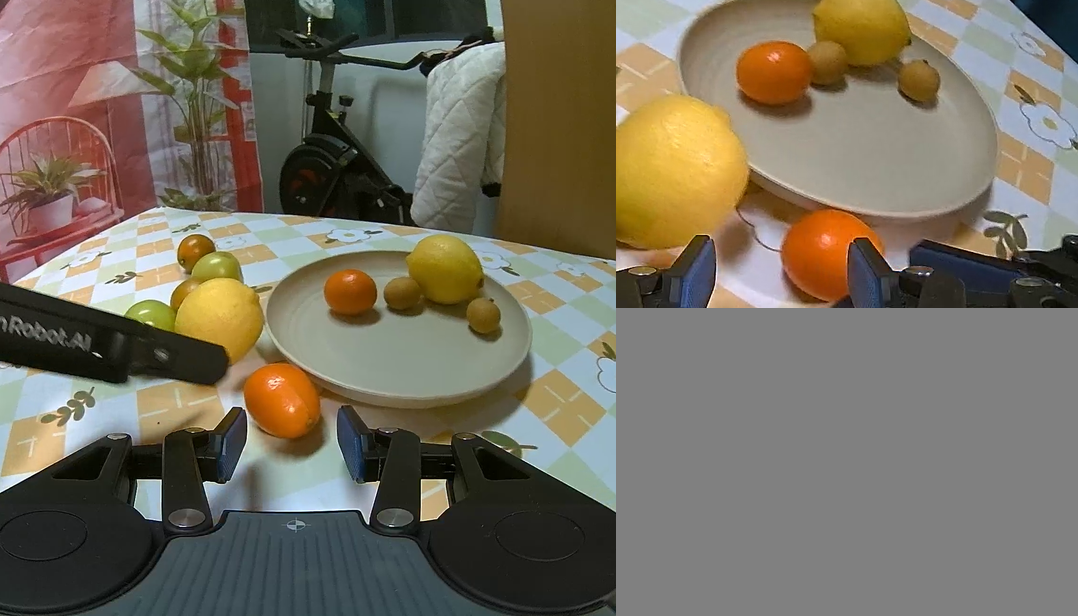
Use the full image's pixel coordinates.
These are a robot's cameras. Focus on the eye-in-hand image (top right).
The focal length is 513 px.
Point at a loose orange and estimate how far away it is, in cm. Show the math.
Pixel: (822, 257)
Opposite edges: (795, 289), (854, 216)
Size in pixels = √((854 - 795)² + (289 - 216)²) = 94 px
Real size ≈ 3.8 cm
Distance from the camera = focal length · real size / size in pixels = 513 · 3.8 / 94 = 20.7 cm
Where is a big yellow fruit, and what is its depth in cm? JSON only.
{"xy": [672, 172], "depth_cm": 17.9}
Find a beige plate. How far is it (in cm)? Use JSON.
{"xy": [860, 152], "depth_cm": 28.1}
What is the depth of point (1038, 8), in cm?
63.9
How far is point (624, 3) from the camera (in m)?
0.342
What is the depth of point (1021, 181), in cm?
30.6
